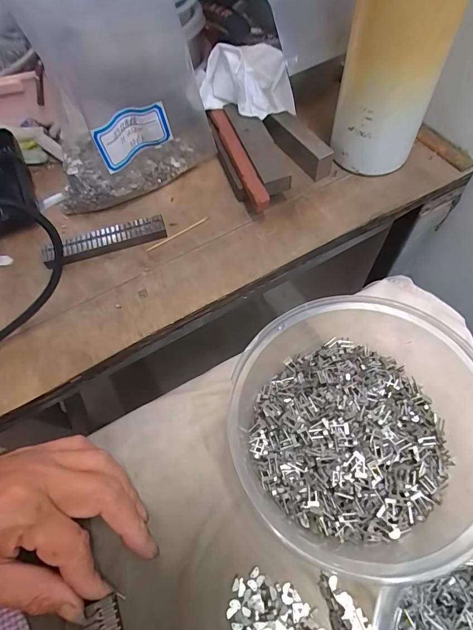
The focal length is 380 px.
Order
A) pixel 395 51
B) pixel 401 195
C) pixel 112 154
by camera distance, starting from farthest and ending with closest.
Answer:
1. pixel 401 195
2. pixel 112 154
3. pixel 395 51

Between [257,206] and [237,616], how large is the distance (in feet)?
0.868

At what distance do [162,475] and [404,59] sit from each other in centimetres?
32.0

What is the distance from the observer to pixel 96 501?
209mm

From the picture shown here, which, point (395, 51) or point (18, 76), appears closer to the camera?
point (395, 51)

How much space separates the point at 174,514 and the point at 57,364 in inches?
5.00

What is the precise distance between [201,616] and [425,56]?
372 mm

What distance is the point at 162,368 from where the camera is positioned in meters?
0.346

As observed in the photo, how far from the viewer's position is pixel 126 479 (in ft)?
0.757

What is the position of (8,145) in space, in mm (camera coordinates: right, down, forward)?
(-210, -155, 348)

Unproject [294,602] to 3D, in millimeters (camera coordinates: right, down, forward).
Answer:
(32, 161, 212)

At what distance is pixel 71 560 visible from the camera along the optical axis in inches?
7.66

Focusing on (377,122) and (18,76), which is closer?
(377,122)

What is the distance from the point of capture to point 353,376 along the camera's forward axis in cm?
23.1

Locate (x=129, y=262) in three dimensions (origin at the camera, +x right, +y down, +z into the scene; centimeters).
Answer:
(-8.6, -4.2, 30.3)

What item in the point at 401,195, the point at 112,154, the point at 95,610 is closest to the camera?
the point at 95,610

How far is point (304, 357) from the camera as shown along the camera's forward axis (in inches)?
9.79

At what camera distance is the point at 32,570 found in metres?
0.197

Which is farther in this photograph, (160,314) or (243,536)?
(160,314)

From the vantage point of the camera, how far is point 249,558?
22.4 centimetres

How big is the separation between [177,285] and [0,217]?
14.9 centimetres

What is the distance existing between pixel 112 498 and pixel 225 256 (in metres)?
0.183

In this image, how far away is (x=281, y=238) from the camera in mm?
307
